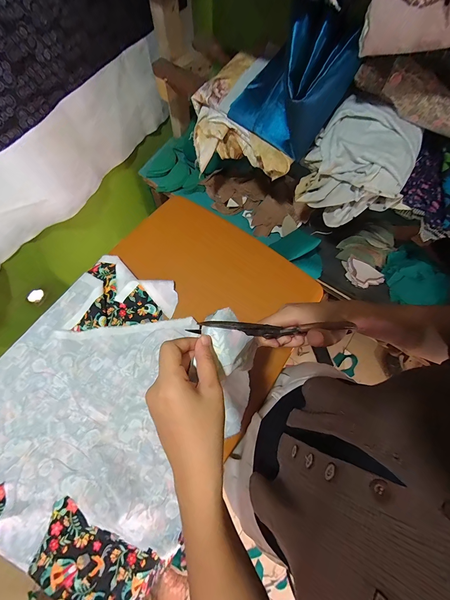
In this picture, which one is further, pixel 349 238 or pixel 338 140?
pixel 349 238

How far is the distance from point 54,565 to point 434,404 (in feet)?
1.992

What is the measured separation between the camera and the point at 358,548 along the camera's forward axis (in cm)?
16.3

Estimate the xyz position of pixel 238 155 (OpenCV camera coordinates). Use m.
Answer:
(0.030, -0.335, 0.604)

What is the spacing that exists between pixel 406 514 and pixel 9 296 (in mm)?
986

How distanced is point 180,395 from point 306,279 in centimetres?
50.2

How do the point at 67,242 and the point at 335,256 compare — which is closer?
the point at 335,256

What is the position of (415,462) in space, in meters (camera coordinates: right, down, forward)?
(0.129, 0.110, 0.177)

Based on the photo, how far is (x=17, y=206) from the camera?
0.627 metres

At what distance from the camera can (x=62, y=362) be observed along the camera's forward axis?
20.61 inches

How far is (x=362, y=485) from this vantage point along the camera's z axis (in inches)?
7.25

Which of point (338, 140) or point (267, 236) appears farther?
point (267, 236)

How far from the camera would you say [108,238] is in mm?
983

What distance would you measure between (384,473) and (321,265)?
610mm

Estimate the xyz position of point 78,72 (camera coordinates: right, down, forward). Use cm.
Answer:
(-32.5, -50.5, 57.9)

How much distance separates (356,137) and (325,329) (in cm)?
39.0

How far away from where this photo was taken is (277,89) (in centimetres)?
50.5

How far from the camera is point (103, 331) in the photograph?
553mm

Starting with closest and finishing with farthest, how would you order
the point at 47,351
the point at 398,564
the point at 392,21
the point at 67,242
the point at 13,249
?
1. the point at 398,564
2. the point at 392,21
3. the point at 47,351
4. the point at 13,249
5. the point at 67,242

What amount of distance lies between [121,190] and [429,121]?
864 mm

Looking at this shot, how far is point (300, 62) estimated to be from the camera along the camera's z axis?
408 millimetres

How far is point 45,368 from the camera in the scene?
1.752ft

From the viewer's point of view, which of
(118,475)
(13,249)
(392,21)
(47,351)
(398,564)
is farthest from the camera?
(13,249)
